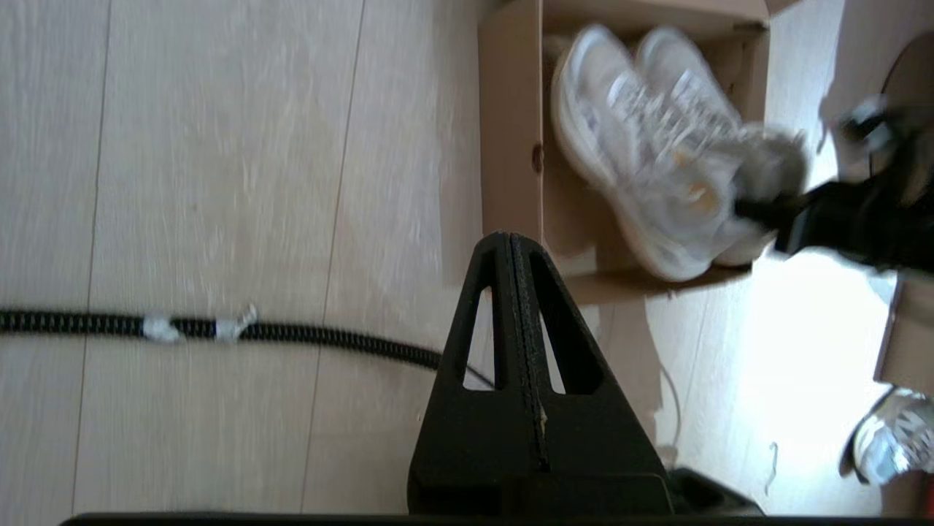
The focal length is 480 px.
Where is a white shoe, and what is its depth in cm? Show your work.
Pixel: (624, 132)
Edges: (553, 76), (726, 247)
Span in the image = sqrt((726 - 553)^2 + (247 - 76)^2) = 243 px
Physical span: about 25.5 cm
Depth = focal length * physical span / span in the image = 480 * 25.5 / 243 = 50.4 cm
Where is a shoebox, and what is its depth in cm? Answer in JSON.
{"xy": [569, 218], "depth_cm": 61.6}
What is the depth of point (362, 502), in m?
0.561
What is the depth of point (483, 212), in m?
0.567
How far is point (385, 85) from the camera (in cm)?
49.4
